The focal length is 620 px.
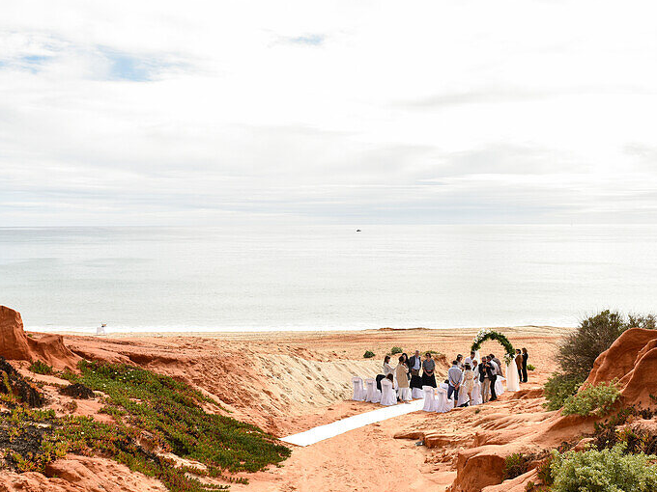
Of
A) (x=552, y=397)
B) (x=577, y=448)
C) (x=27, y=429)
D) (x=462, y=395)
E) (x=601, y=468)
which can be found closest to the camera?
(x=601, y=468)

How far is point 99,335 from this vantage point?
121 feet

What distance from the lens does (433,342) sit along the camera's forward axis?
38.7 m

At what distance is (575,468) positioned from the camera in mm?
7672

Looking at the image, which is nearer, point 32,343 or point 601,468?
point 601,468

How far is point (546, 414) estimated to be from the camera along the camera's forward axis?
1571cm

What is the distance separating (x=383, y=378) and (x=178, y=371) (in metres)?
9.00

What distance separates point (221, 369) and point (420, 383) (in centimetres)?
868

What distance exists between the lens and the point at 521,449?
1224 centimetres

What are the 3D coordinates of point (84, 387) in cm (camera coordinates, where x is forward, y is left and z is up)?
(1666, 663, -384)

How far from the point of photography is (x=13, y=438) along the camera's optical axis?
39.6 ft

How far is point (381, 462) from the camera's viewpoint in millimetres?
17507

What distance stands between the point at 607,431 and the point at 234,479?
347 inches

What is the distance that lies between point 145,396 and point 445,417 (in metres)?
10.4

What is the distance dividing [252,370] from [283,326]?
87.9 ft

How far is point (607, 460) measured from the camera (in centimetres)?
758

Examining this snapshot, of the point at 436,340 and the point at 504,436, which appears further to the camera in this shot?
the point at 436,340

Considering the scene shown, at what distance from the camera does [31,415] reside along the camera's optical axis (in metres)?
13.7

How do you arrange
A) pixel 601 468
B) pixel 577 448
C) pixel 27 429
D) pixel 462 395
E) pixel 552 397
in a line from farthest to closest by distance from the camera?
pixel 462 395 → pixel 552 397 → pixel 27 429 → pixel 577 448 → pixel 601 468

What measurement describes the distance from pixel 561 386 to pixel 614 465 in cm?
969

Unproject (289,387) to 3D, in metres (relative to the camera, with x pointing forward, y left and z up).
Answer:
(26.43, 1.68, -6.02)

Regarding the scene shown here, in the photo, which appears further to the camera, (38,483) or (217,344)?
(217,344)

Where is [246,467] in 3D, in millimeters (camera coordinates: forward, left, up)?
(16400, 2172, -5870)
